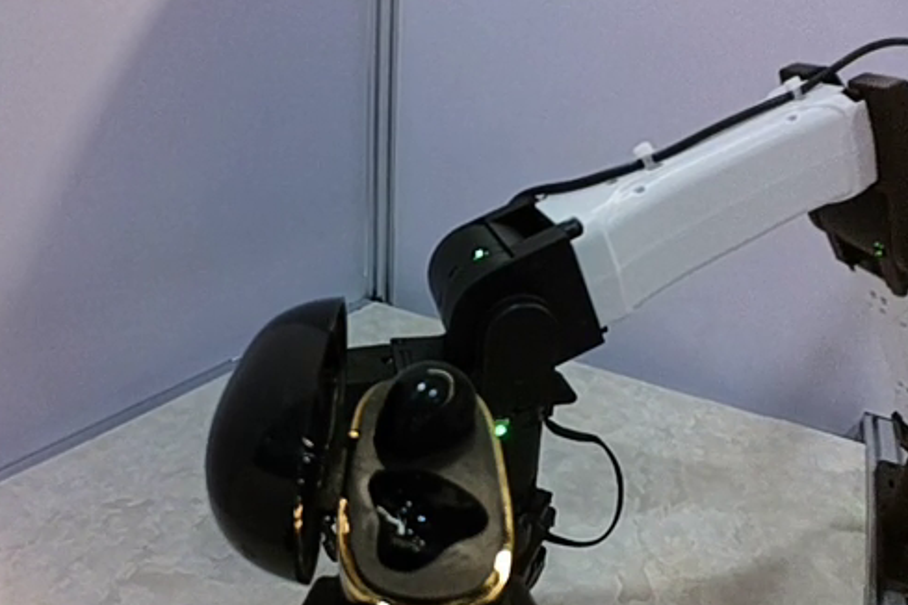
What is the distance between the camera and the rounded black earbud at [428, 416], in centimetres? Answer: It's roughly 8.9 centimetres from the lens.
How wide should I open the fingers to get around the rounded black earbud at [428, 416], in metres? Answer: My estimate is 0.014 metres.
